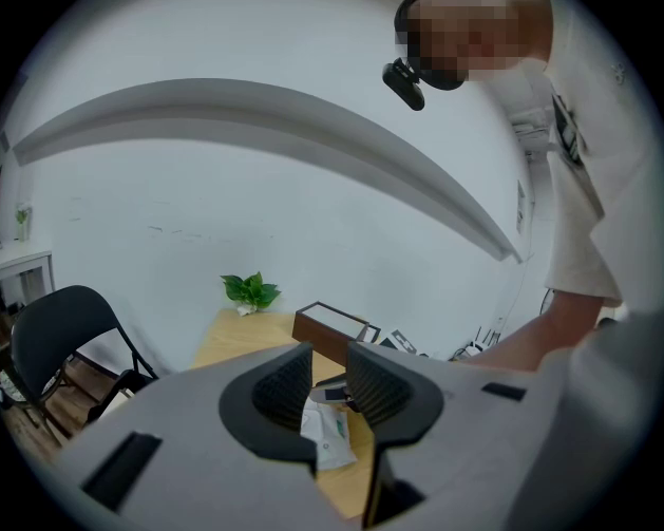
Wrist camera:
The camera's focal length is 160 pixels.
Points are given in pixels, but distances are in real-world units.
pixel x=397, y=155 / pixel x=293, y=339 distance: 82.3 cm
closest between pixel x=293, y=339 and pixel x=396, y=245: pixel x=293, y=339
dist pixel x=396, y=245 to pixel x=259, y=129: 77.2 cm
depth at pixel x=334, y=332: 41.4 cm
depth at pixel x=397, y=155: 57.5 cm
